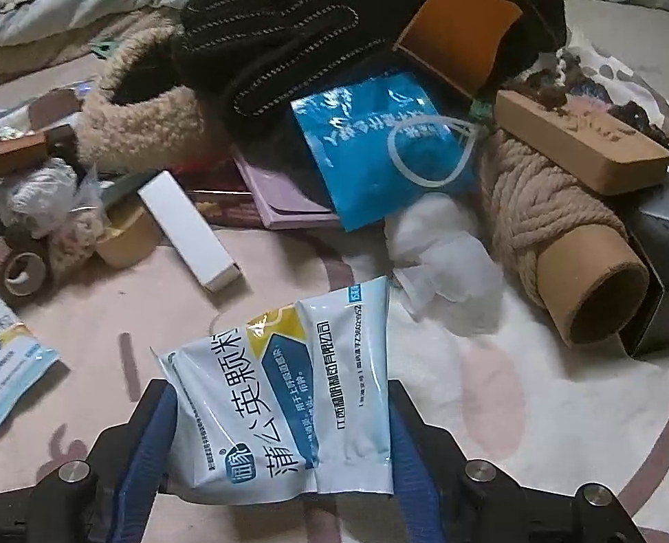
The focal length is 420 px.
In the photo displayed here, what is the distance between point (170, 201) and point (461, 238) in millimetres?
135

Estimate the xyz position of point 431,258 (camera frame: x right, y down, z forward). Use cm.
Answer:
(3.9, -0.5, 16.6)

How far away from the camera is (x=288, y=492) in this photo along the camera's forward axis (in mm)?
107

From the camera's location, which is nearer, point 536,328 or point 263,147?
point 536,328

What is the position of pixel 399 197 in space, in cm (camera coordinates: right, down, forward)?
(2.6, -2.9, 16.6)

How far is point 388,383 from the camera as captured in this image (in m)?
0.116

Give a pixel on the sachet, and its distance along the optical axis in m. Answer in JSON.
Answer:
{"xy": [294, 399], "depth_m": 0.114}

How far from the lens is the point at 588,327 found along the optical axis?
0.142 m

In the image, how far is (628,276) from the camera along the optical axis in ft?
0.422

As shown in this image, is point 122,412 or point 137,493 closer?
point 137,493

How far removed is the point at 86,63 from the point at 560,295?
73.6cm

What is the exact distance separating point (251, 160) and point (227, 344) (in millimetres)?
108

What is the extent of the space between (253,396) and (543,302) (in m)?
0.115

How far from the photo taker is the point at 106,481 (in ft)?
0.218

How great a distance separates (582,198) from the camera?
5.43 inches

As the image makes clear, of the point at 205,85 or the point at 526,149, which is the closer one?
the point at 526,149

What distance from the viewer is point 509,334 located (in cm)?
16.4

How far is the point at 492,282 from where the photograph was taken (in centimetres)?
16.4
